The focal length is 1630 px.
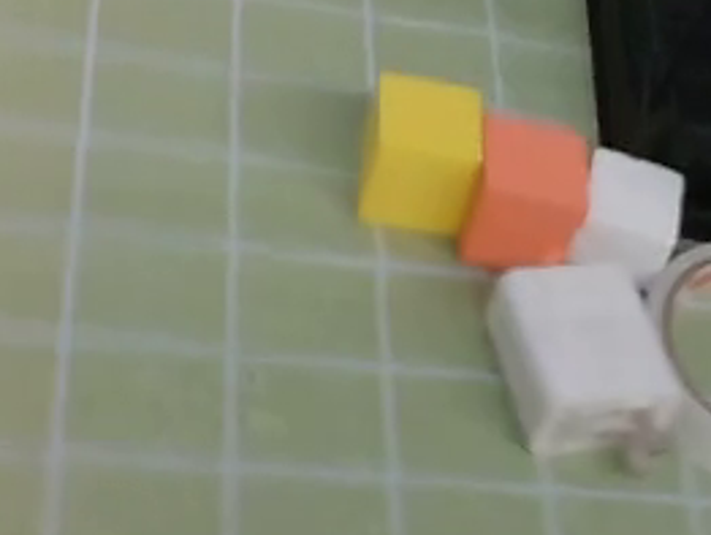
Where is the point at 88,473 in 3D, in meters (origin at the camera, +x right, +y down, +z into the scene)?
(-0.073, 0.057, 0.461)

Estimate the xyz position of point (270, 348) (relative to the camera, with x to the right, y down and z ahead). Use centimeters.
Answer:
(-2.6, 2.5, 50.1)

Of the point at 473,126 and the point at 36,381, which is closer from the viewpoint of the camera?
the point at 36,381

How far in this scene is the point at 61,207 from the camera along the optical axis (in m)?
0.519

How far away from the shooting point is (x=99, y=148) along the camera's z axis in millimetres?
538

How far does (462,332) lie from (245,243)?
0.074 m

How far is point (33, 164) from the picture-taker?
20.77 inches

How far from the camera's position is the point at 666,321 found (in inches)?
20.49

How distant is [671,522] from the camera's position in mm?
491

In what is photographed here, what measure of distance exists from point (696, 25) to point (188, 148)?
0.566 feet

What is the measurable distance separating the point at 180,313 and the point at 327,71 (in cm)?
12.4

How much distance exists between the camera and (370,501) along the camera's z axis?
0.474m

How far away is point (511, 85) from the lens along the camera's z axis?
1.973ft

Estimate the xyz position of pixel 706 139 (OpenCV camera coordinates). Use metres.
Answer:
(0.120, -0.044, 0.553)

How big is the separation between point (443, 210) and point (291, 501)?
0.387 ft

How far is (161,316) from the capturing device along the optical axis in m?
0.501

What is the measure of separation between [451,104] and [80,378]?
0.489 feet

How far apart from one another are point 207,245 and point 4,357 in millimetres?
75

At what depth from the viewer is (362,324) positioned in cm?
51.4
